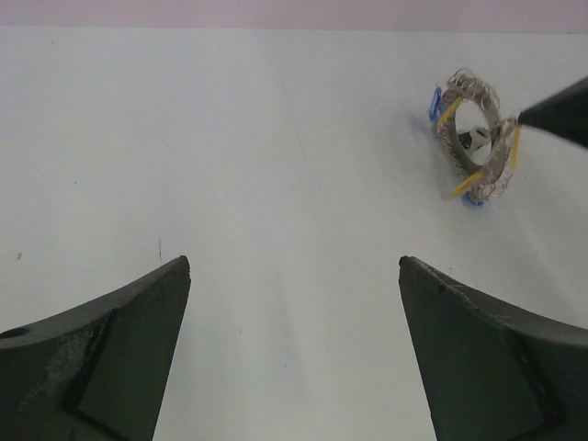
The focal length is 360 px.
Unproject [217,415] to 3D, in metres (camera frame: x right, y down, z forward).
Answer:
(-0.074, 0.177, 0.329)

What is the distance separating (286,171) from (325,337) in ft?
0.707

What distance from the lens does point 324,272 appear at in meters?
0.413

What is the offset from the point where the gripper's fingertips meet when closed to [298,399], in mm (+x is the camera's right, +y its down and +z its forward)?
(3, 152, 196)

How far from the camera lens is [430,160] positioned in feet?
1.697

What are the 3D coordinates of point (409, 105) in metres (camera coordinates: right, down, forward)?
(0.176, -0.186, 0.563)

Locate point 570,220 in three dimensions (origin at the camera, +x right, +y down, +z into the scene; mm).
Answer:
(383, -3, 500)

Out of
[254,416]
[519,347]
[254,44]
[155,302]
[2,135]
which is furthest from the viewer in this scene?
[254,44]

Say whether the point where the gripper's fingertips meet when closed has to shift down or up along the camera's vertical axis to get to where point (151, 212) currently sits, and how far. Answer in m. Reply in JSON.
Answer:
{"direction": "up", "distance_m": 0.030}

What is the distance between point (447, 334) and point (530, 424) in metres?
0.033

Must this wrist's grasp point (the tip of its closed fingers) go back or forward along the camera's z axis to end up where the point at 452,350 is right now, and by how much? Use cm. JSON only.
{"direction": "back", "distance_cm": 5.0}

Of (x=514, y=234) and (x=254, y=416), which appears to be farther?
(x=514, y=234)

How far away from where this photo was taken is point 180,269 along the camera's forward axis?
0.138m

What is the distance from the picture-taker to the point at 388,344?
1.259ft

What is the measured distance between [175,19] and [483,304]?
604mm

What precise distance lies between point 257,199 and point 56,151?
9.91 inches

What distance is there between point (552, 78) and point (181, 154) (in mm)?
666

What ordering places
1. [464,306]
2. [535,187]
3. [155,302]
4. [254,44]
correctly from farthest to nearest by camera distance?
[254,44] > [535,187] > [155,302] > [464,306]

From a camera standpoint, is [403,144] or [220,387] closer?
[220,387]

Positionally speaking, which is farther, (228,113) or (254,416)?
(228,113)

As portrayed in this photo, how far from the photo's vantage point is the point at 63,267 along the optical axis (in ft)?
1.213

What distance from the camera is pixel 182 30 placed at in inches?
22.07

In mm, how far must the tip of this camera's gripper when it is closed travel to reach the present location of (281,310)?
247

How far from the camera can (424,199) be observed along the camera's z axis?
482 mm

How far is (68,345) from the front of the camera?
7.1cm

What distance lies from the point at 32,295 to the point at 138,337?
0.334 m

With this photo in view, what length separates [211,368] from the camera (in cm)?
34.7
